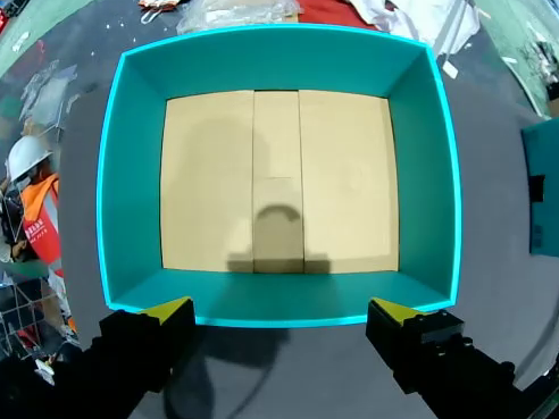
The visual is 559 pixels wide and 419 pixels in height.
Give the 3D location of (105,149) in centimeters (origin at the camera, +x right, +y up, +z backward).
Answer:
(-18.6, 6.5, -20.1)

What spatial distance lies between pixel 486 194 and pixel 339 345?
15.07 inches

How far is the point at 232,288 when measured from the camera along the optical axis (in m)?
0.264

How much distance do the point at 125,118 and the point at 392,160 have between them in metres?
0.367

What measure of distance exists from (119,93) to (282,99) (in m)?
0.225

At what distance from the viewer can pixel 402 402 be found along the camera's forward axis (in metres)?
0.321

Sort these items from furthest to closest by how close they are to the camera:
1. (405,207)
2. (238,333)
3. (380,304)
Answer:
1. (238,333)
2. (405,207)
3. (380,304)

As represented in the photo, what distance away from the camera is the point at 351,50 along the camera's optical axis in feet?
0.746

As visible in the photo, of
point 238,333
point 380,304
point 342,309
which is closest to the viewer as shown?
point 380,304

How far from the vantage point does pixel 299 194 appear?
328 millimetres

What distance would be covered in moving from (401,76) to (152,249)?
0.425m

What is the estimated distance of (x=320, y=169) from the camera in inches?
12.89

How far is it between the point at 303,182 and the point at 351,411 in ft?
1.430

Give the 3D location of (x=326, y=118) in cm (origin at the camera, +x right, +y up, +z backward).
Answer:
(6.7, 13.2, -32.7)

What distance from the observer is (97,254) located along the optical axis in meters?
0.337

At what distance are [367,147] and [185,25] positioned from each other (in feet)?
1.314

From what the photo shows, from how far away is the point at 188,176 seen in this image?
331 mm

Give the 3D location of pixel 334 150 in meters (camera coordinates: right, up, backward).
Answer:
(0.077, 0.084, -0.327)

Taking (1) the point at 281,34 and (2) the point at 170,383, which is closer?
(1) the point at 281,34

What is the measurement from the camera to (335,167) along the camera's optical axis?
0.327 metres

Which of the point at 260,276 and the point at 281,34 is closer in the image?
the point at 281,34

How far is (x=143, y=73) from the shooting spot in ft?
0.806
